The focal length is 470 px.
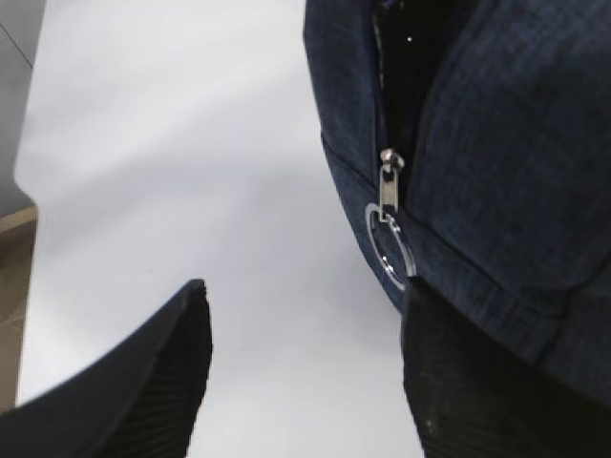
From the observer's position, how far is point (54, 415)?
6.5cm

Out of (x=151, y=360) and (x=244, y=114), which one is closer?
(x=151, y=360)

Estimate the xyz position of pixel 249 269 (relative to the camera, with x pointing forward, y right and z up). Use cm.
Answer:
(26.7, -3.3, -3.3)

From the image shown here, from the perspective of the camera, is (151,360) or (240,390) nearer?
(151,360)

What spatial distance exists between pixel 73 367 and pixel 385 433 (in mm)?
164

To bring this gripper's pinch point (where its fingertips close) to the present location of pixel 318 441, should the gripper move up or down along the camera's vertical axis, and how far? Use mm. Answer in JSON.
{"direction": "down", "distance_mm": 71}

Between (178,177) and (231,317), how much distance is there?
0.13 meters

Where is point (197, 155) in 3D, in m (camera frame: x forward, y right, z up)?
(0.349, -0.082, 0.042)

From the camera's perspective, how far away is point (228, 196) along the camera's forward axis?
1.025 ft

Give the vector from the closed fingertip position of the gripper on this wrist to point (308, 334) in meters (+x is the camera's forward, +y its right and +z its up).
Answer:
(0.111, 0.002, -0.035)

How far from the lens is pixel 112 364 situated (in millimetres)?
80

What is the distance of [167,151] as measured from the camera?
0.36 m

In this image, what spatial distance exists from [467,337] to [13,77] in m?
1.32

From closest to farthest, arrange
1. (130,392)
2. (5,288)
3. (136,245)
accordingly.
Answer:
1. (130,392)
2. (136,245)
3. (5,288)

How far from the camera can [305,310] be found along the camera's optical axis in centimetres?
24.1

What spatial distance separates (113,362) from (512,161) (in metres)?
0.09

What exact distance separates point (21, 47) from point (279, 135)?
1.01 meters

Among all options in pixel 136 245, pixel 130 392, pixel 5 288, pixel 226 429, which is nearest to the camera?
pixel 130 392

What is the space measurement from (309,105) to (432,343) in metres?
0.28

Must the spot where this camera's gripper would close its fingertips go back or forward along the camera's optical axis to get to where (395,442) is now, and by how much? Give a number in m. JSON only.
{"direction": "forward", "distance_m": 0.071}

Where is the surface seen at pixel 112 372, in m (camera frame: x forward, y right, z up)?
(0.077, -0.032, -0.026)

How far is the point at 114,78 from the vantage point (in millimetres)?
456

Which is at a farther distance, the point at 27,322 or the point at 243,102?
the point at 243,102

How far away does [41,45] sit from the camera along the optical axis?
54.7 centimetres

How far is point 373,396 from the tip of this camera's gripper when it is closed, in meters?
0.10

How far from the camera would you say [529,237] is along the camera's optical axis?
104mm

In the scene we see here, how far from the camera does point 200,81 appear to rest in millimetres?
418
